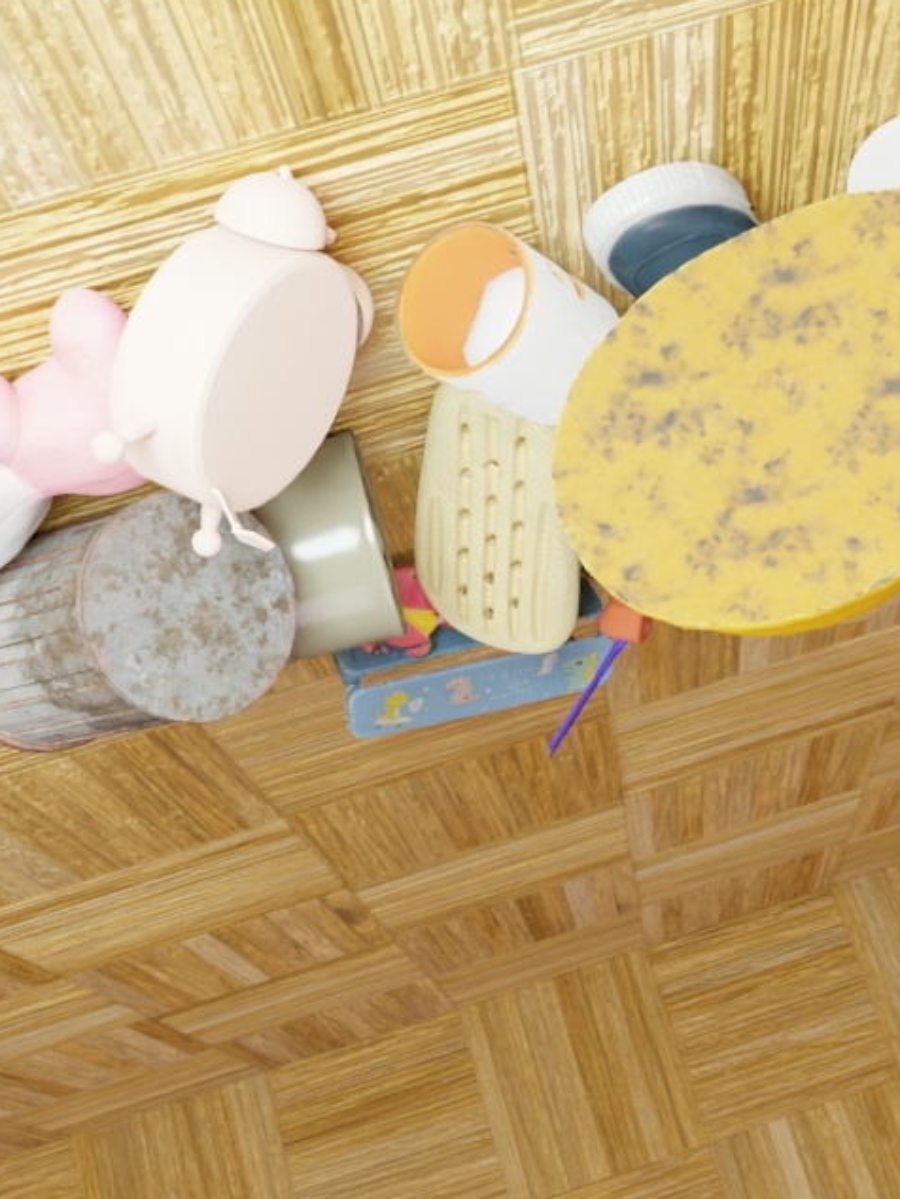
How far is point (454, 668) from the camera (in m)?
1.290
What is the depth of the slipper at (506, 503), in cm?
110.7
